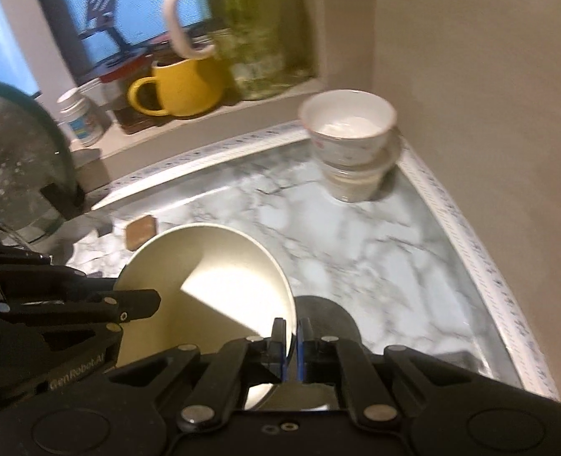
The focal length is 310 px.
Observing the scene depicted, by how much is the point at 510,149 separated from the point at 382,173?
0.198 metres

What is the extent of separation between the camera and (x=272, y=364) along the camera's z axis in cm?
9.5

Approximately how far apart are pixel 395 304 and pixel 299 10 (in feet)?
1.287

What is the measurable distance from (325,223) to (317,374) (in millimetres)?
322

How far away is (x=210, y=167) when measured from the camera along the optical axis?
44.0 cm

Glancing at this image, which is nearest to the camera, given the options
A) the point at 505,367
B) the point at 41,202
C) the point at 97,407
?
the point at 97,407

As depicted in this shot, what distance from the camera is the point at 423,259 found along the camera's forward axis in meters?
0.356

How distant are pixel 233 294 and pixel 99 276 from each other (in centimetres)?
33.1

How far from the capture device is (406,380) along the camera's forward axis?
0.066 metres

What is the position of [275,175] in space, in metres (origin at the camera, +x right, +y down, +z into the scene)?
(-0.008, -0.081, 0.475)

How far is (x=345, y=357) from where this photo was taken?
3.26 inches

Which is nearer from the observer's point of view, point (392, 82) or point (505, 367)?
point (505, 367)

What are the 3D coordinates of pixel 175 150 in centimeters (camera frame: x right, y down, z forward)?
(-14.8, -11.1, 41.6)

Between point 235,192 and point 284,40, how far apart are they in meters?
0.234

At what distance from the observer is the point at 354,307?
333 millimetres

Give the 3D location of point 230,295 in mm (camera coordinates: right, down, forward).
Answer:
(-32, 42, 191)

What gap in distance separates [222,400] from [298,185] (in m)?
0.414

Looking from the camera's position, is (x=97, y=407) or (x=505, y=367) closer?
(x=97, y=407)

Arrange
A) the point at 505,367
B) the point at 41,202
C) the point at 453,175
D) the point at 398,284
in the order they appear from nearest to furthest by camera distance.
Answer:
the point at 505,367 < the point at 453,175 < the point at 398,284 < the point at 41,202

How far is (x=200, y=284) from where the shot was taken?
0.194m

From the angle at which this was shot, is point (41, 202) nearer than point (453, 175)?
No

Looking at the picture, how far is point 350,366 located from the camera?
7.6 centimetres

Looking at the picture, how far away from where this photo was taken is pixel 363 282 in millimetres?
349
